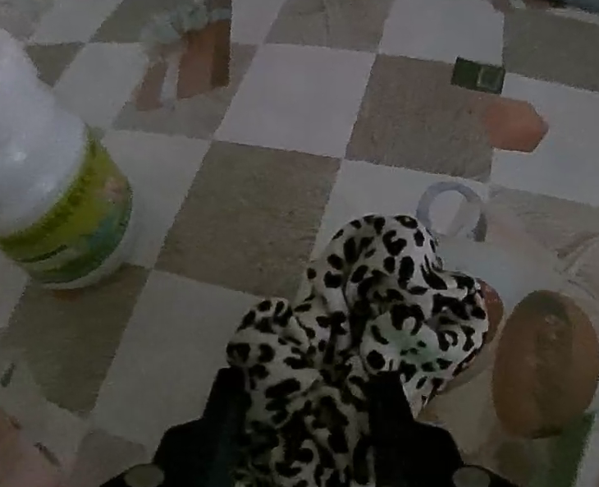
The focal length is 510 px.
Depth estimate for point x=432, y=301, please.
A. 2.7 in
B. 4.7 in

B

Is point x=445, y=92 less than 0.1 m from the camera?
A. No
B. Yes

A

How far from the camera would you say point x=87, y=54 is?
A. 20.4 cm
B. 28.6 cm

B

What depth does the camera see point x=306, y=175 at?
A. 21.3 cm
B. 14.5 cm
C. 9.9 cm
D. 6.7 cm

A

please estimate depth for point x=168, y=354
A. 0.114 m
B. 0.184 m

B

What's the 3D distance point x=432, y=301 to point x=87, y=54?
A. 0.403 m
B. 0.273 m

B

